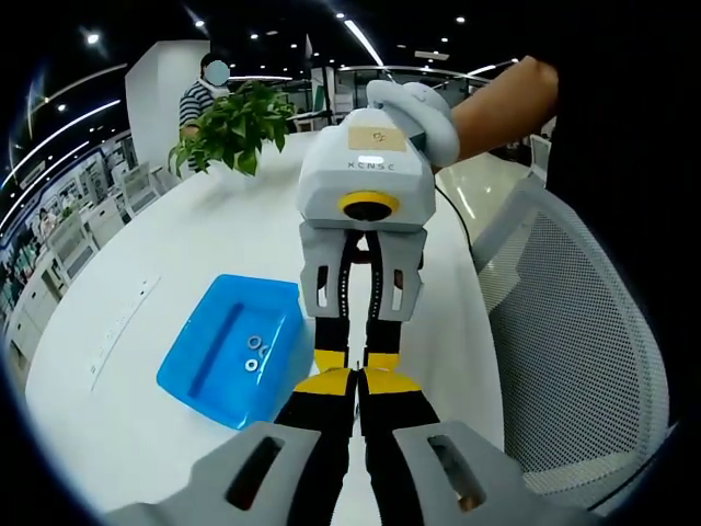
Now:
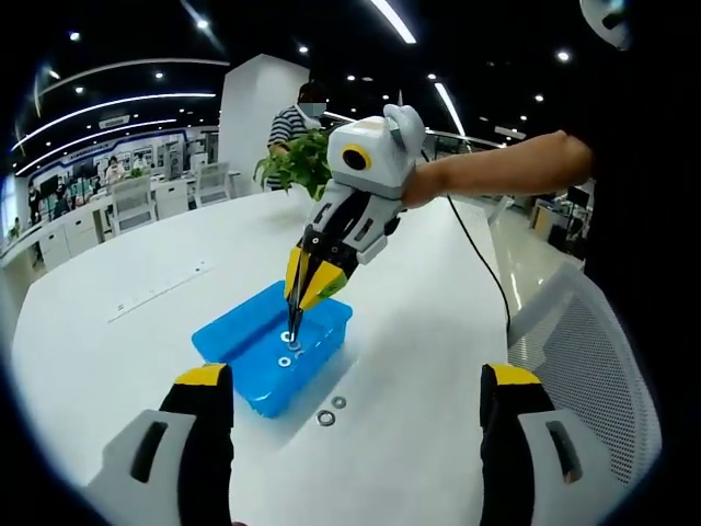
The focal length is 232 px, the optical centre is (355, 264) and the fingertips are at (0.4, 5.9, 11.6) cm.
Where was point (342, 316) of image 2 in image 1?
[291, 294]
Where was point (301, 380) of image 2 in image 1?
[274, 379]
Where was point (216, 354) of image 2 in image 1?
[183, 386]
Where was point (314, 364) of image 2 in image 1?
[282, 356]
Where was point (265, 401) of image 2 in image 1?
[245, 425]
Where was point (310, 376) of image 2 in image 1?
[281, 371]
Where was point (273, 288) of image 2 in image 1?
[214, 287]
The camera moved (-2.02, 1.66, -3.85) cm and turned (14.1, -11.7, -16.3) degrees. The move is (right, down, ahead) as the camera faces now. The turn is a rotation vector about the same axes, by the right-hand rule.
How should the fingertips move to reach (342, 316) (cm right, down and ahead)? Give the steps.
Same point in image 1: (291, 294)
Lens distortion: small
Corrected for the turn = (291, 294) rotated by (-14.1, 11.7, 16.3) degrees = (323, 339)
Parallax in y = 339 - 316 = 23 px
Pixels from centre = 339 - 264 = 75 px
Depth = (focal length × move down - pixels from centre × move ahead) / parallax = (232 × 1.66 - 75 × (-3.85)) / 23 = (385.12 - (-288.75)) / 23 = 673.87 / 23 = 29.3 cm
Right of the camera = (x - centre x) × depth / focal length = (342 - 355) × 29.3 / 232 = -1.6 cm
Down from the camera = (y - centre y) × depth / focal length = (316 - 264) × 29.3 / 232 = 6.6 cm
Offset = (right, down, depth) - fingertips = (-1.6, 6.6, 29.3) - (0.4, 5.9, 11.6) = (-2.0, 0.7, 17.7) cm
If I closed now, would that point be between the fingertips? no
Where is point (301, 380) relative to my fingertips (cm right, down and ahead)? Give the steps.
Same point in image 1: (274, 379)
Lens distortion: large, but it mostly cancels out here
Corrected for the turn = (274, 379) rotated by (-14.1, 11.7, 16.3) degrees = (277, 424)
Parallax in y = 424 - 380 = 44 px
Pixels from centre = 424 - 264 = 160 px
Depth = (focal length × move down - pixels from centre × move ahead) / parallax = (232 × 1.66 - 160 × (-3.85)) / 44 = (385.12 - (-616)) / 44 = 1001.12 / 44 = 22.8 cm
Right of the camera ≈ -5.9 cm
Down from the camera ≈ 12.9 cm
Offset = (right, down, depth) - fingertips = (-5.9, 12.9, 22.8) - (0.4, 5.9, 11.6) = (-6.3, 7.0, 11.2) cm
If I closed now, would that point be between the fingertips? no
